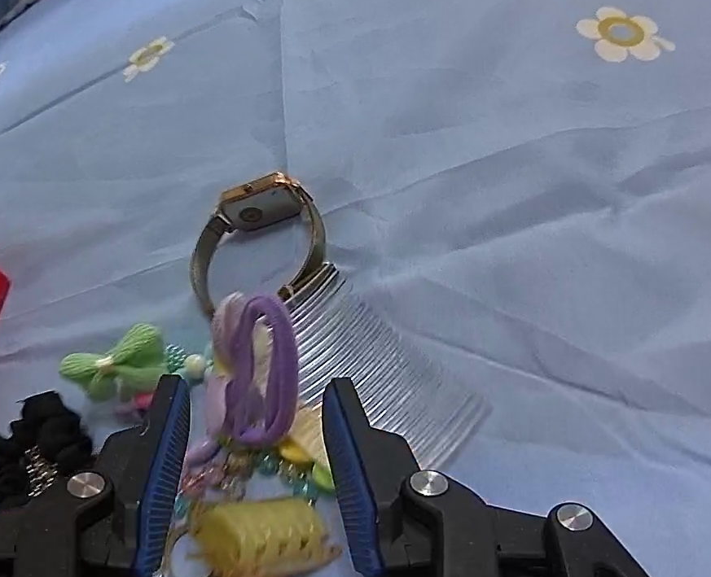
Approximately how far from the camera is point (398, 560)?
0.234 ft

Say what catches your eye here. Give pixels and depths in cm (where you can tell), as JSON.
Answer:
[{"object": "clear comb", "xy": [379, 362]}, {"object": "purple hair tie", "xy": [261, 362]}, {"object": "yellow bow clip", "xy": [265, 533], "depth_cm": 11.9}, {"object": "watch", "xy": [257, 232], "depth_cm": 21.3}]

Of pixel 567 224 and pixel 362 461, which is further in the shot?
pixel 567 224

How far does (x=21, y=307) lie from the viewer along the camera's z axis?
0.239 meters

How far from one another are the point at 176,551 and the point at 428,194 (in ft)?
0.529

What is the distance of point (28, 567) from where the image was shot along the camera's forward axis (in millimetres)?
52

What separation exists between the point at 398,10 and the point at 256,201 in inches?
6.07

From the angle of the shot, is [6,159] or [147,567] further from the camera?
[6,159]

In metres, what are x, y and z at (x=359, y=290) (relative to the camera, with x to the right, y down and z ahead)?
(0.002, 0.001, 0.182)

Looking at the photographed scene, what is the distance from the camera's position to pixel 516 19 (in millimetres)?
229

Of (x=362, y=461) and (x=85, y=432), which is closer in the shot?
(x=362, y=461)

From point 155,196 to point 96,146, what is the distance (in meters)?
0.093

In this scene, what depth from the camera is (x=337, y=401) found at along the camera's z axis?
0.112 metres

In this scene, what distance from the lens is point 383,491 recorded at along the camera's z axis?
0.273 ft

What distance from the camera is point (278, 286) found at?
19.6 cm

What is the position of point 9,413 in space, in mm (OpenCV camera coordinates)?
(-169, 67, 202)

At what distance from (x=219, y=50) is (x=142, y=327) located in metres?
0.221

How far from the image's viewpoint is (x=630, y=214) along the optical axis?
0.163 m
